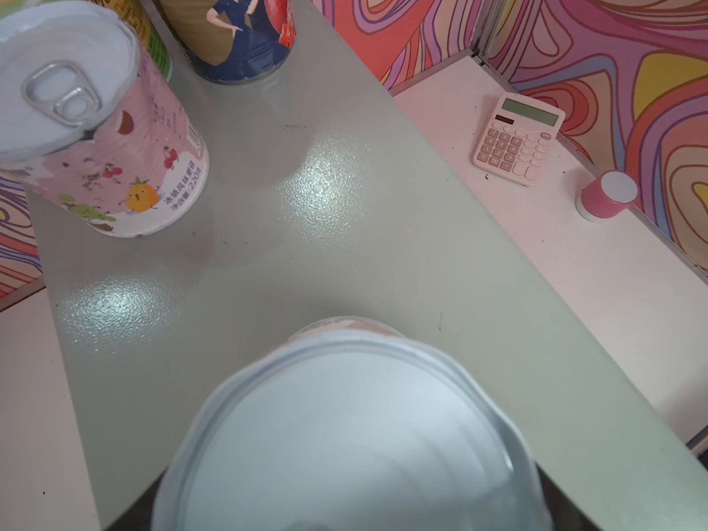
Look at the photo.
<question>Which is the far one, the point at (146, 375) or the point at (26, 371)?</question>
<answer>the point at (26, 371)</answer>
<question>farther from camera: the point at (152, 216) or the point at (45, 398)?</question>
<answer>the point at (45, 398)</answer>
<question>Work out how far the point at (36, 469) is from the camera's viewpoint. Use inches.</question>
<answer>approx. 17.1 inches</answer>
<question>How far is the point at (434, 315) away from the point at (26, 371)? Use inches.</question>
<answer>approx. 26.7 inches</answer>
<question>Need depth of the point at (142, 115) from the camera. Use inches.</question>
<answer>approx. 4.7 inches</answer>
